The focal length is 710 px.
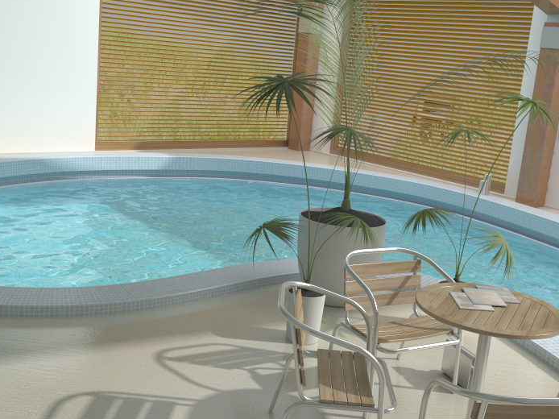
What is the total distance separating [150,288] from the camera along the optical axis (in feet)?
16.7

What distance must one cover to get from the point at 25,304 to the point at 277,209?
17.4ft

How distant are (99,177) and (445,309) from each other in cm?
820

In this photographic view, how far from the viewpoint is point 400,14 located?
12.5 m

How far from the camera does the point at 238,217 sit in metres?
8.96

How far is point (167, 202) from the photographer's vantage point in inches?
370

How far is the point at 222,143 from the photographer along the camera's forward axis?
13037 mm

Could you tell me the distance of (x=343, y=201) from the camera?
5.26 m

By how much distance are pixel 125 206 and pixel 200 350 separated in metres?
4.96

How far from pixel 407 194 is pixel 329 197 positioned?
1.24 meters

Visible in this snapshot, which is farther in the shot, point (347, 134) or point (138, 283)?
point (138, 283)

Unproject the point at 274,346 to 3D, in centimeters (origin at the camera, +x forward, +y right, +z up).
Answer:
(448, -3, -86)

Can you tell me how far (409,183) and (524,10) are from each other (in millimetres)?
3136

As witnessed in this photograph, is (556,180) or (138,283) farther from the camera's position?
(556,180)

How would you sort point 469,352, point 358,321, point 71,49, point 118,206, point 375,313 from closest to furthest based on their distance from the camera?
point 375,313 → point 469,352 → point 358,321 → point 118,206 → point 71,49

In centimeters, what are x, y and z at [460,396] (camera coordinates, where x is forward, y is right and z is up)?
(400, 102, -106)

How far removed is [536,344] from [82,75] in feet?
27.1

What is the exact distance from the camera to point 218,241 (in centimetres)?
777

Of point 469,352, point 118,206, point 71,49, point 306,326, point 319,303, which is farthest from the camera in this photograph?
point 71,49

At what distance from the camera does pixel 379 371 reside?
9.74ft

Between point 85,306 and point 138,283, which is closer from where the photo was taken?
point 85,306

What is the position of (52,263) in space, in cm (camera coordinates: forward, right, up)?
(654, -205, -49)

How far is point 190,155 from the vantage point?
37.0 feet
